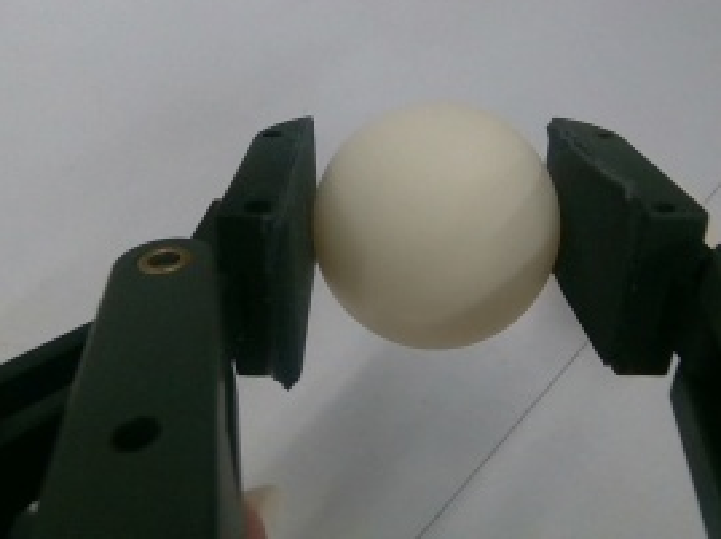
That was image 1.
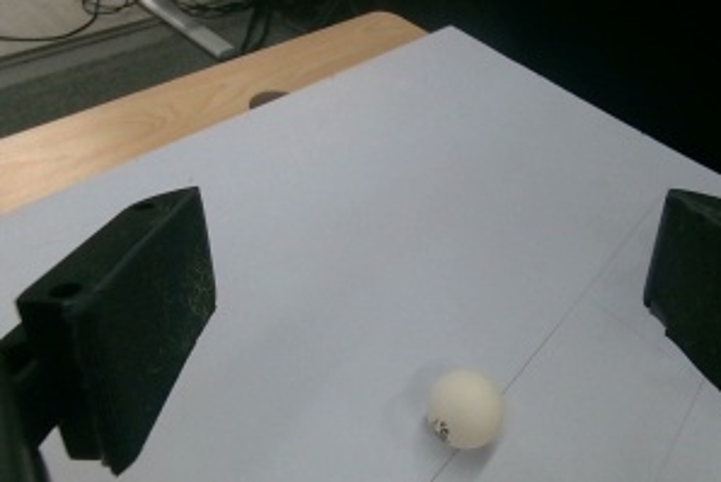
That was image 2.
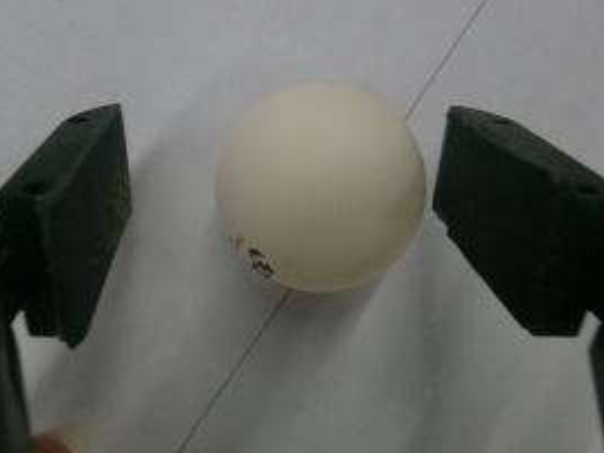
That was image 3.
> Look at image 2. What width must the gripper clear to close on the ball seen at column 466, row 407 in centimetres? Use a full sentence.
To grasp the ball seen at column 466, row 407, the gripper must open about 3.9 centimetres.
